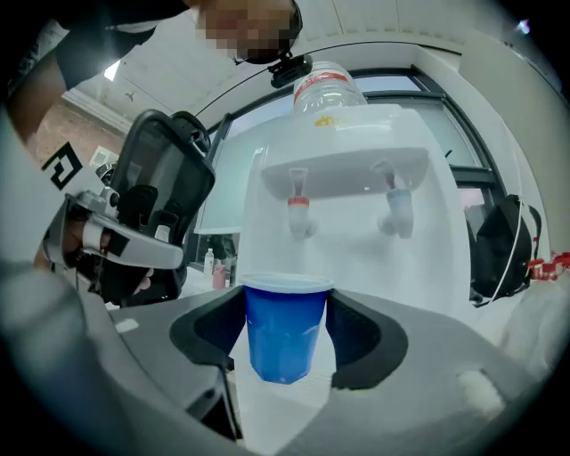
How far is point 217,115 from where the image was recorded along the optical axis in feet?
5.120

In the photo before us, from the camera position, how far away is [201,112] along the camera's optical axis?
58.71 inches

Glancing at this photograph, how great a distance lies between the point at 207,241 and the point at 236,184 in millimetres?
606

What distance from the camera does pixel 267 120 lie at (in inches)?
49.14

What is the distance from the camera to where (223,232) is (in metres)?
1.101

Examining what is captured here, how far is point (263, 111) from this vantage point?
1.345m

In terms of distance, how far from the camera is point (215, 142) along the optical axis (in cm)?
154.3

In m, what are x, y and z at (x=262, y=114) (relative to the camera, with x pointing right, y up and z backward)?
(-0.279, 1.327, -1.336)

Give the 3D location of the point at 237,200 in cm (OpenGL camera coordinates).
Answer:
(-42.3, 21.3, -113.3)

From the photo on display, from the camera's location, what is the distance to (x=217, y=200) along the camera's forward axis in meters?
1.253

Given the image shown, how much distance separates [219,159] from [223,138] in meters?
0.429

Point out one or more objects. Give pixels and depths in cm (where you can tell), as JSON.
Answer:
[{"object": "red tap", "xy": [297, 214]}, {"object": "cup", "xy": [285, 331], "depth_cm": 7.1}, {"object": "blue tap", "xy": [399, 209]}]

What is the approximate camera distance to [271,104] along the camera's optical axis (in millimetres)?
1328
